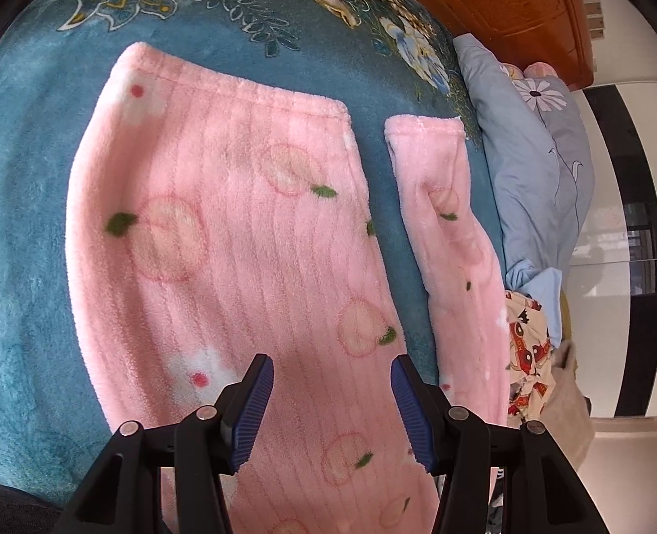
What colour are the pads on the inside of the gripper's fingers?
The pads on the gripper's fingers are blue.
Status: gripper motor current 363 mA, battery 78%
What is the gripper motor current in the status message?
363 mA
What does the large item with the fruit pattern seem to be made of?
Soft, fluffy fleece fabric
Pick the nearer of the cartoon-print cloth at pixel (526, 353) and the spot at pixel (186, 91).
the spot at pixel (186, 91)
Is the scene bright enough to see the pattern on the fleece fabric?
Yes, it's clearly lit
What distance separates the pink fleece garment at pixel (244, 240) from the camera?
0.132 metres
